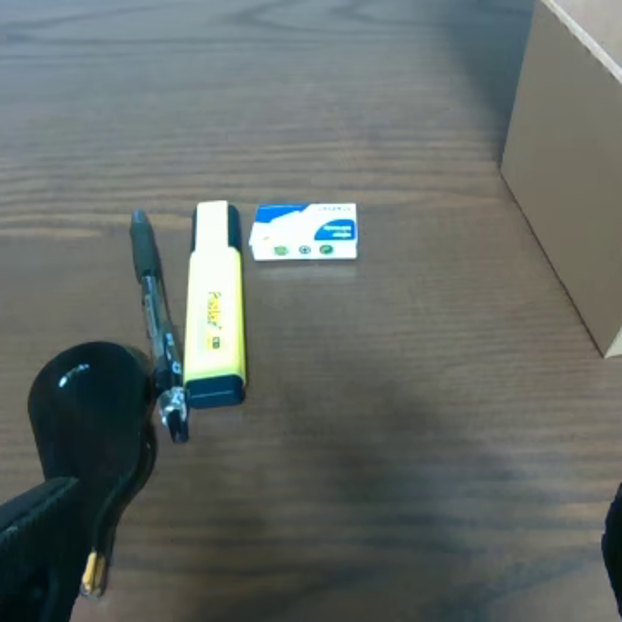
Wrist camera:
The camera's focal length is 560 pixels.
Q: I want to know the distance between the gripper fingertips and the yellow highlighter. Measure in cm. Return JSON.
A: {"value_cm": 16.7}
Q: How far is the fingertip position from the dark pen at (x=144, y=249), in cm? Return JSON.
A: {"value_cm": 22.2}
